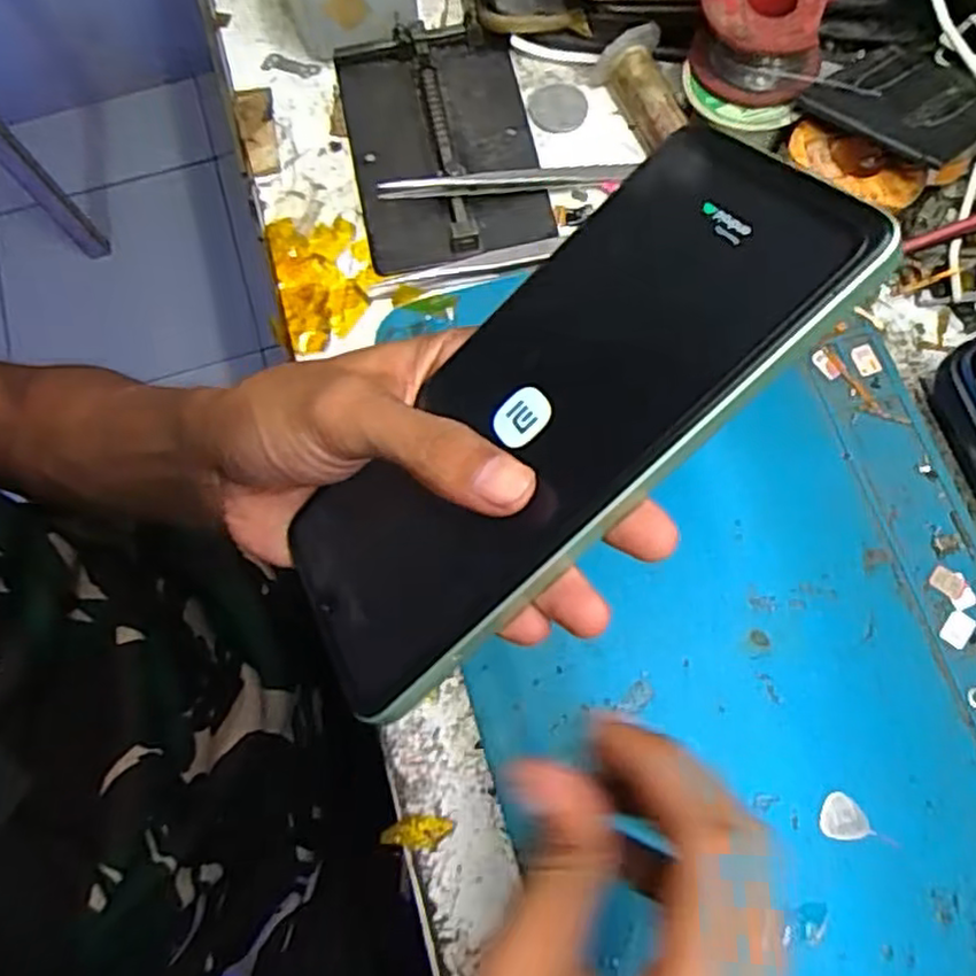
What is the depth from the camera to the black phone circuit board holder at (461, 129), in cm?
33.5
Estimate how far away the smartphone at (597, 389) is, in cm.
19.7
